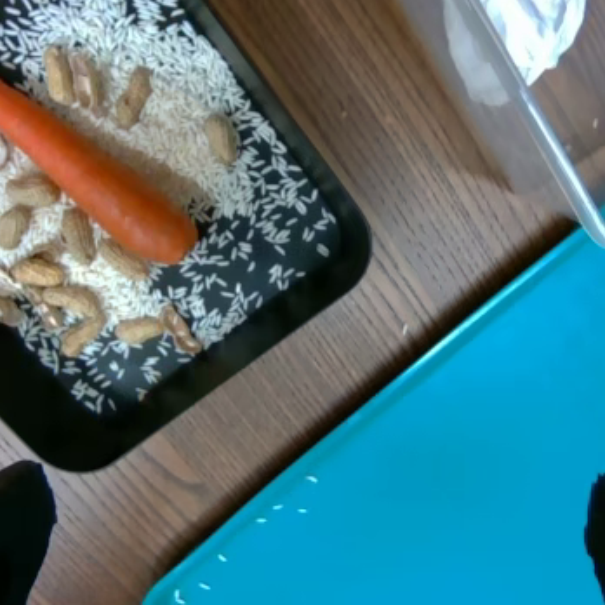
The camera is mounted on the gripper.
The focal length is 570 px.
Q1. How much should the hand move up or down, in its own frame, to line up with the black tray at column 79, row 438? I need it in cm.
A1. 11.9 down

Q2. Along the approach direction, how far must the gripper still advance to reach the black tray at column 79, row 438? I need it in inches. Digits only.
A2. 6.0

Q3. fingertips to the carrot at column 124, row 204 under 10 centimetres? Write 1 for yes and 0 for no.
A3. 0

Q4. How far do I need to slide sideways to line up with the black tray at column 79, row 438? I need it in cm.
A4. 12.2 left

